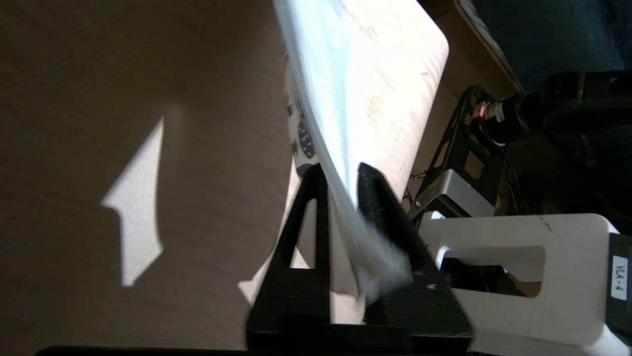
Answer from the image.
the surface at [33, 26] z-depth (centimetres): 16
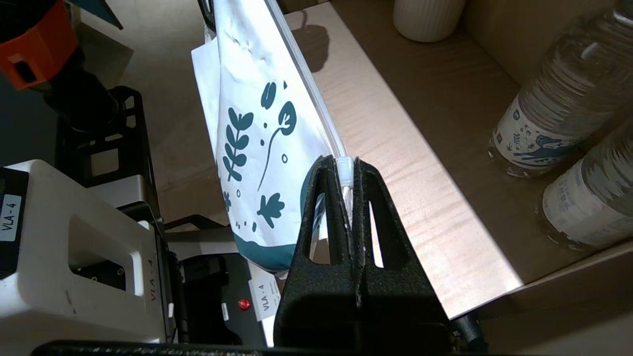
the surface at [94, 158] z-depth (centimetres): 59
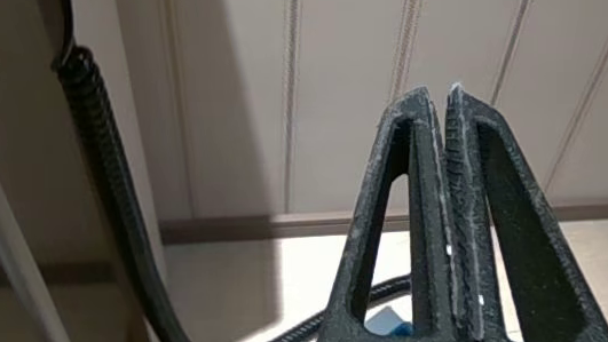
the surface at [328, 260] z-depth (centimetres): 104
